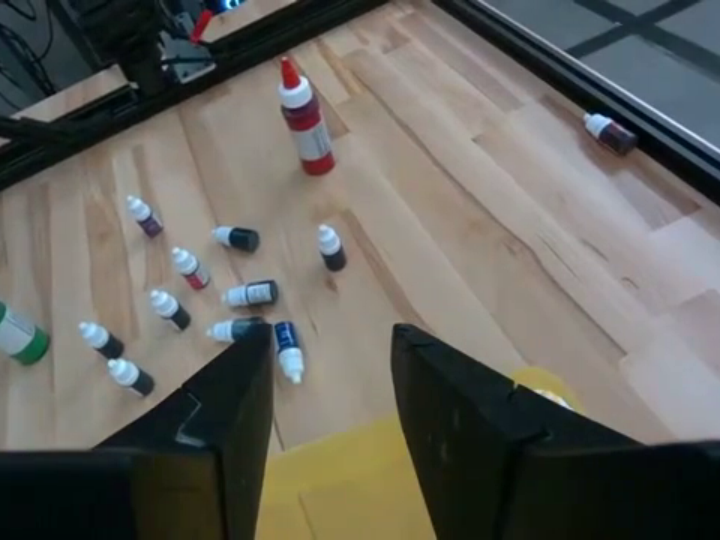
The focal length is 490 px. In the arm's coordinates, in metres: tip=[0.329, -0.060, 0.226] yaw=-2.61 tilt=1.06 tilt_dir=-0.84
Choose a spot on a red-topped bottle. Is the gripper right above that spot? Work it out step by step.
Red-topped bottle: at (306, 122)
Spot straight below the gripper: (445, 533)
Gap right in the picture ≈ -0.056 m
Gap up in the picture ≈ 0.319 m
Picture right, in the arm's axes = (cos(yaw), sin(yaw)) = (cos(-2.61), sin(-2.61)) = (-0.862, -0.507)
Picture up, in the arm's axes = (-sin(yaw), cos(yaw)) = (0.507, -0.862)
Move = gap right × picture right + gap up × picture up = -0.056 × (-0.862, -0.507) + 0.319 × (0.507, -0.862) = (0.210, -0.247) m
Target = tip + move = (0.329, -0.060) + (0.210, -0.247) = (0.539, -0.307) m
Distance to move = √(0.210² + (-0.247)²) = 0.324 m
Lined up (within 0.02 m)? 0.324 ≥ 0.02, so no
